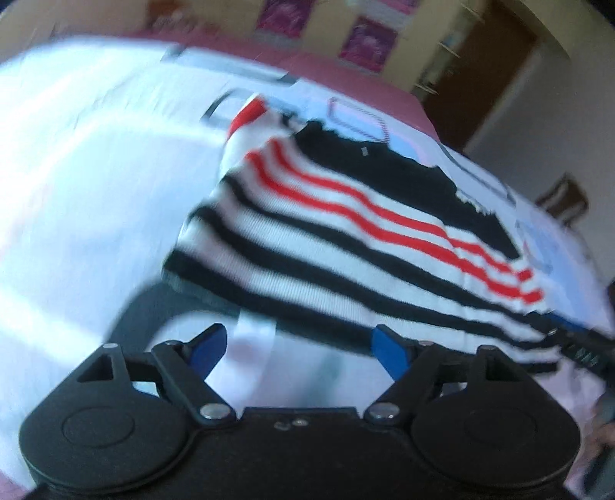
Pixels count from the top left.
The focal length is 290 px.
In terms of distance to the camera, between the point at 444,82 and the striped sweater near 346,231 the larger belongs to the point at 444,82.
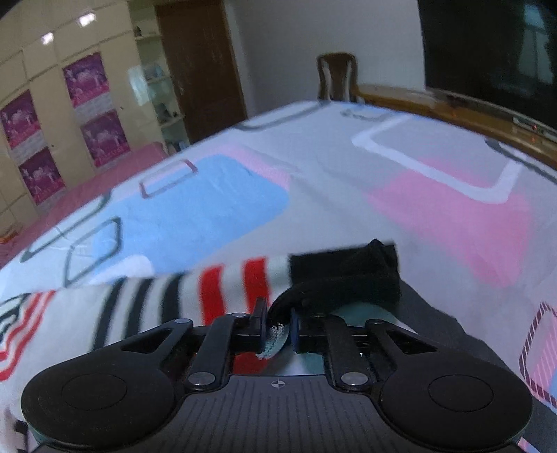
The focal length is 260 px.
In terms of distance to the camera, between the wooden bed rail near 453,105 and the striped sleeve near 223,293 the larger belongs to the wooden bed rail.
